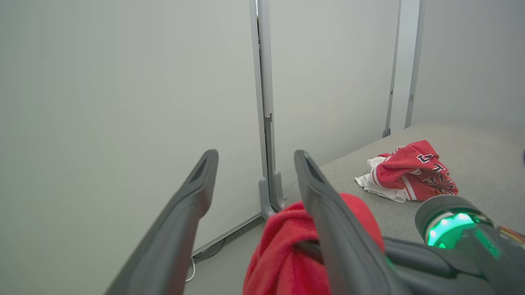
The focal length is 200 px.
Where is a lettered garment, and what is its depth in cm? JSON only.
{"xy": [414, 172], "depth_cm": 41.4}
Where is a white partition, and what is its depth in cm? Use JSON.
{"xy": [102, 102], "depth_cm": 47.0}
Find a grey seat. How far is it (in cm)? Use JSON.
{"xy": [484, 164], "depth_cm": 54.1}
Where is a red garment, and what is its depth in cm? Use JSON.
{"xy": [283, 254], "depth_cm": 8.8}
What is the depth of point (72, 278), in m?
0.499
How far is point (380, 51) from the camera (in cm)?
117.5
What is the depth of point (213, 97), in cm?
63.8
